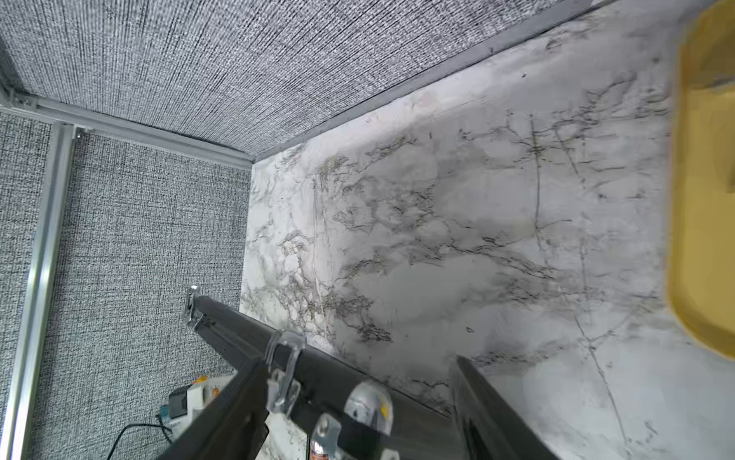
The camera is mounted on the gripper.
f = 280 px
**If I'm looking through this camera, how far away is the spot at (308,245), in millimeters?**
Depth: 548 millimeters.

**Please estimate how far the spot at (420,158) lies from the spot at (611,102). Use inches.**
It comes to 7.6 inches.

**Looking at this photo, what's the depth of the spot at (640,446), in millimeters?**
It's roughly 207 millimeters from the lens.

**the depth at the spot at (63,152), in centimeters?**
Around 58.2 centimeters.

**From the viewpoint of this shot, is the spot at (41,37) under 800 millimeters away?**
Yes.

